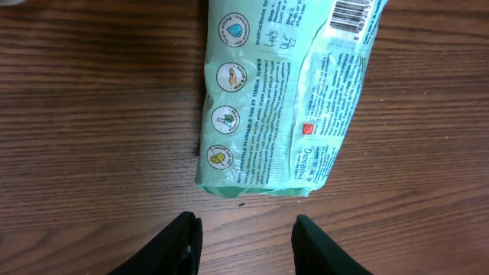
If the gripper needs to reach the barcode, does it go right or left from the camera's viewpoint?

right

If you average the pixel positions of the barcode and the pack, is the result to the right or left of the barcode?

left

Suppose the picture is drawn on a screen starting at its top row. Which shows up first, the barcode or the pack?

the barcode

